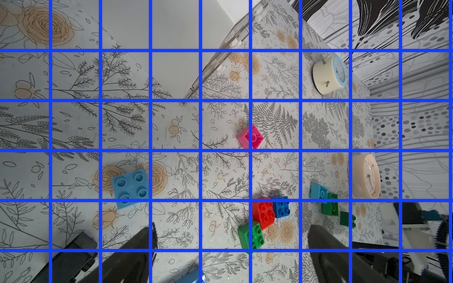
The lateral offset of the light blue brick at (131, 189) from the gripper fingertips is ten centimetres to the left.
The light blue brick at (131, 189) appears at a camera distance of seventeen centimetres.
